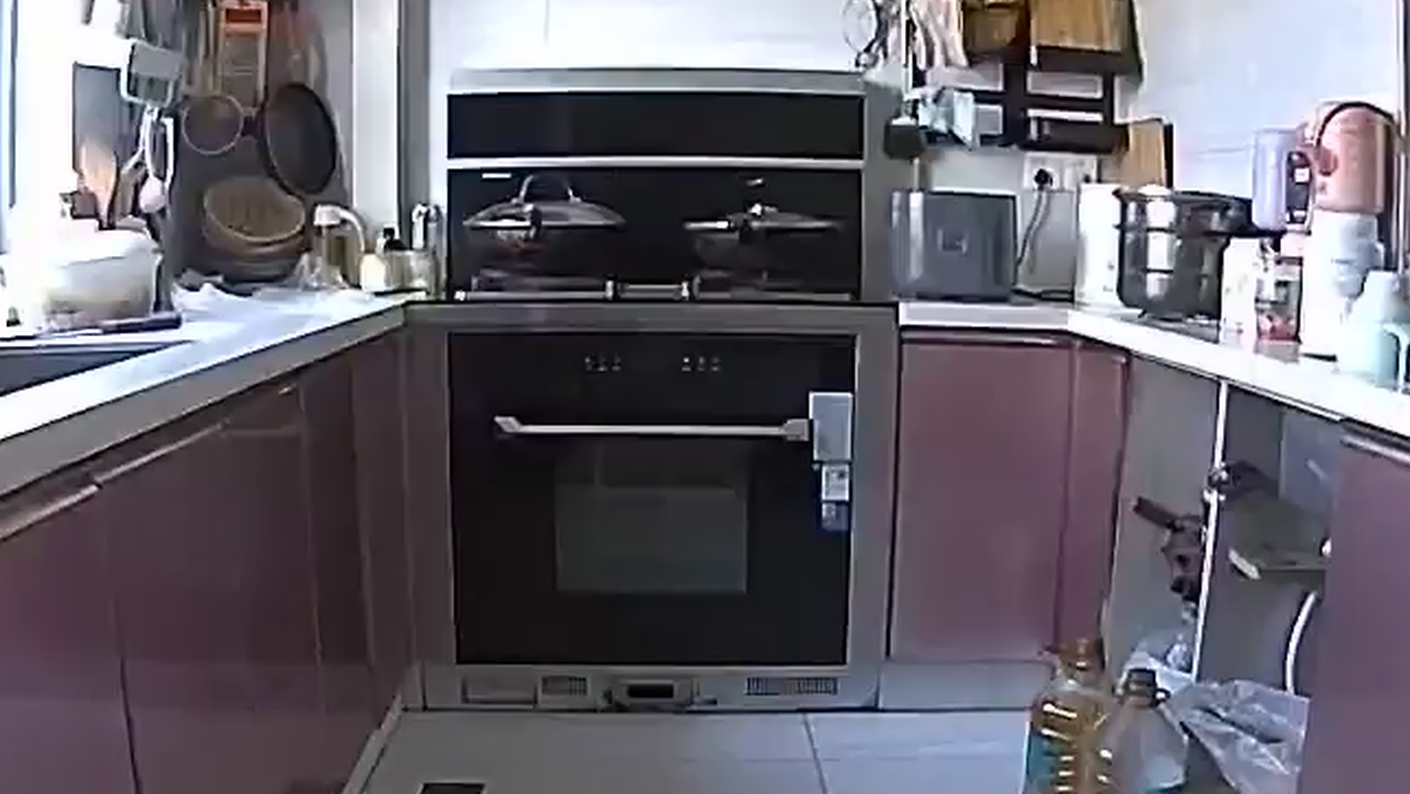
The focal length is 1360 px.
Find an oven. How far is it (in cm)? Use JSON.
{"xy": [667, 527], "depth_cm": 242.7}
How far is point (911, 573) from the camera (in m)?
2.444
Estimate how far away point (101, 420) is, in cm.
103.5
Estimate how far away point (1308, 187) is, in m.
1.826
